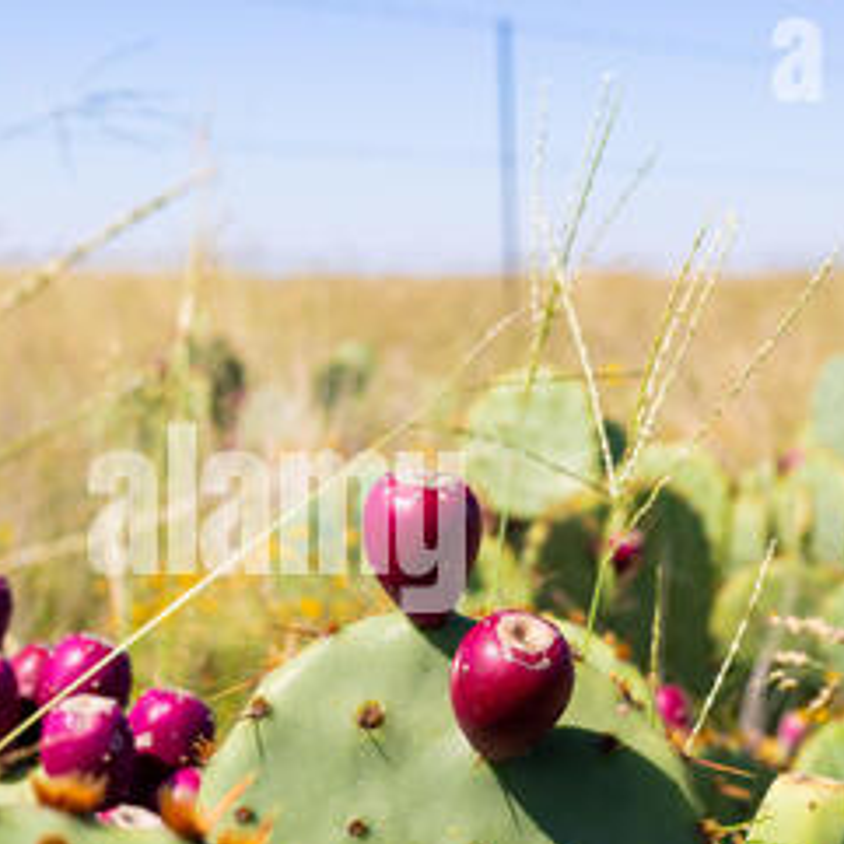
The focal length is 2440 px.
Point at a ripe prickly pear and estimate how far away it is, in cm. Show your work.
Position in the image: (422, 541)
Endpoints: (414, 471), (432, 628)
Span in the image = √((432 − 414)² + (628 − 471)²) = 158 px
Physical span ≈ 6.2 cm
Depth = focal length × physical span ÷ span in the image = 2440 × 6.2 ÷ 158 = 95.7 cm
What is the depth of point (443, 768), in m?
0.960
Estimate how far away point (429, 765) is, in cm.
96.1
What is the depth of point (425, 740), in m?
0.964
